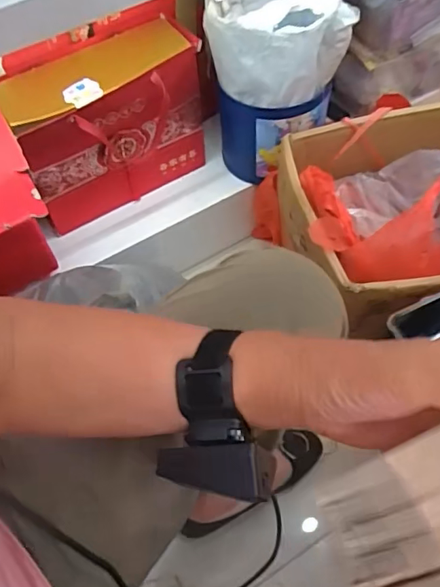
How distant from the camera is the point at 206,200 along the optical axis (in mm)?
971

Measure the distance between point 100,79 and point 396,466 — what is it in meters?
0.727

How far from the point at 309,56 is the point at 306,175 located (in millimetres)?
177

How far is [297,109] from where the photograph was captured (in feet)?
2.757

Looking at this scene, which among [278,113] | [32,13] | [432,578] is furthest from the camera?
[278,113]

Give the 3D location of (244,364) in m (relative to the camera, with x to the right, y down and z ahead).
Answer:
(0.014, 0.043, 0.306)

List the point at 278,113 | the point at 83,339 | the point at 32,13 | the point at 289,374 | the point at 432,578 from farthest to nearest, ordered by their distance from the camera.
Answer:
the point at 278,113 → the point at 32,13 → the point at 83,339 → the point at 289,374 → the point at 432,578

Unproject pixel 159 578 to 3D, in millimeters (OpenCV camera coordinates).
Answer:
(-92, 427, 761)

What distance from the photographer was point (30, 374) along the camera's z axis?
12.85 inches

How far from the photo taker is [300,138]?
33.55 inches

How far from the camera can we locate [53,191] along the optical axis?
85.3 cm

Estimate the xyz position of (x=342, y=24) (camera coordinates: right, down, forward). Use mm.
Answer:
(180, -399, 760)

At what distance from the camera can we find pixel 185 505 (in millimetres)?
459

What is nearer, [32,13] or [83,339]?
[83,339]

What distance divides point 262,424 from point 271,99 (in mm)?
649

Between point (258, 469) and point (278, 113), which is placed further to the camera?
point (278, 113)

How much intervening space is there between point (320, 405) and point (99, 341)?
0.479 ft

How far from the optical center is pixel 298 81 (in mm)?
808

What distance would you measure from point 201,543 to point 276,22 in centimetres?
78.9

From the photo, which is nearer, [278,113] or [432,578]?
[432,578]

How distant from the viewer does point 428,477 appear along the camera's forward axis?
252 mm

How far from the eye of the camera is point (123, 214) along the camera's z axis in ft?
3.161

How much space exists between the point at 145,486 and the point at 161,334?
0.515ft
